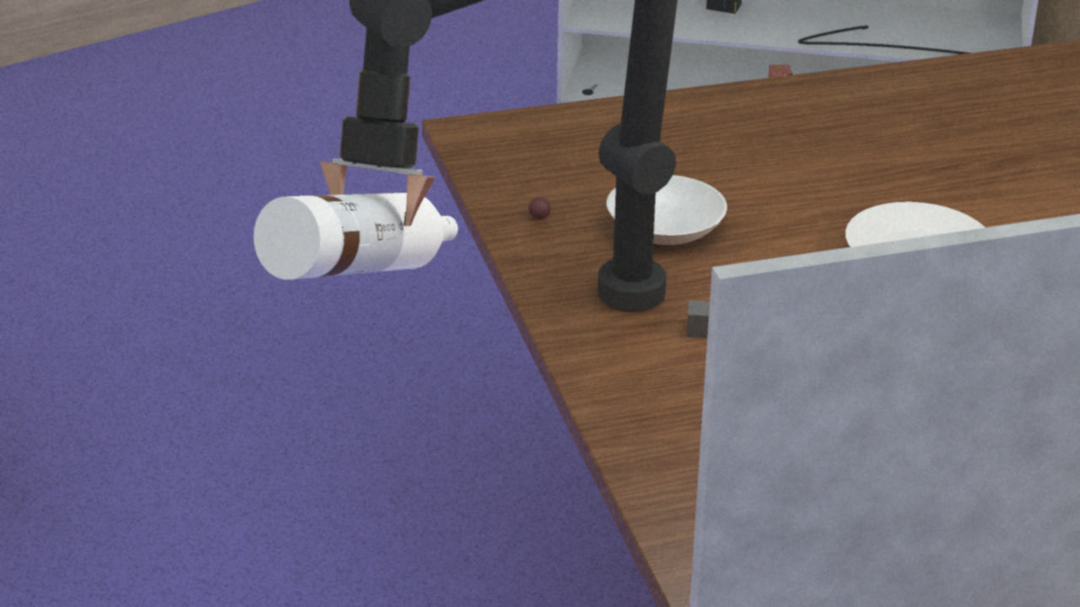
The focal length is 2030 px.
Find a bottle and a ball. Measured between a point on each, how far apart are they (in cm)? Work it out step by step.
Bottle: pixel (347, 235), depth ≈ 217.2 cm
Ball: pixel (539, 207), depth ≈ 271.2 cm
Offset across the image ≈ 21.3 cm
Depth offset = 271.2 - 217.2 = 54.0 cm
Total distance = √(offset across the image² + depth offset²) = √(21.3² + 54.0²) = 58.0 cm
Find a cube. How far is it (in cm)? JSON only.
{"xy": [698, 319], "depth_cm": 248.0}
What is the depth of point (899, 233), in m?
2.702
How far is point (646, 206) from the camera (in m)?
2.480
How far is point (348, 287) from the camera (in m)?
3.760
